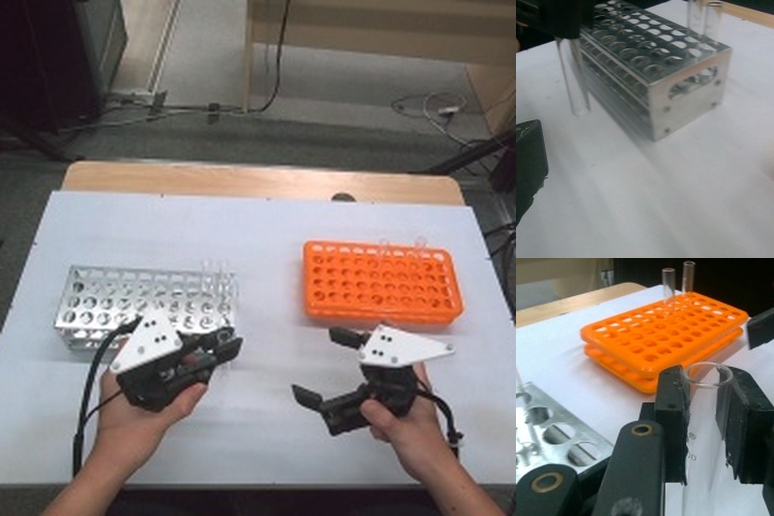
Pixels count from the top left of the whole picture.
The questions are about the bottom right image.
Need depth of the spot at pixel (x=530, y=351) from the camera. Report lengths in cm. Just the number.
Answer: 38.6
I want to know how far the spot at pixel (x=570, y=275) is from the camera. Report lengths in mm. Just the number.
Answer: 1747
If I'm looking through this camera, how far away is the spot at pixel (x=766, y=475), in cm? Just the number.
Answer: 7.5
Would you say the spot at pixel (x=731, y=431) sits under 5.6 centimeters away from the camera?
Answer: No.
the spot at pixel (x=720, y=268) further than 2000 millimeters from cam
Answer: No.
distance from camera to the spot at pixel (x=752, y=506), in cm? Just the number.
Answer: 21.5
